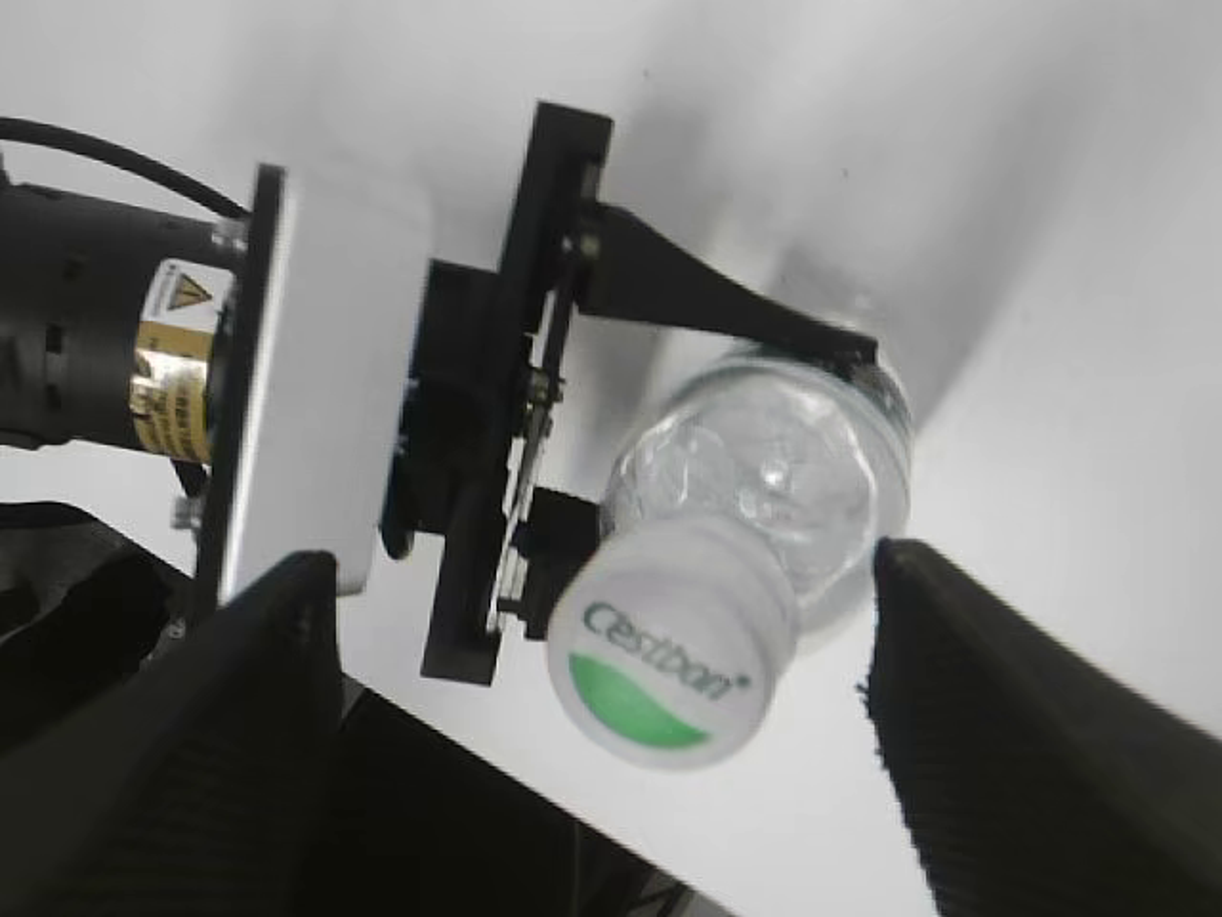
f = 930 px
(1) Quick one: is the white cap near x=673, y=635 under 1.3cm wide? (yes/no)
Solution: No.
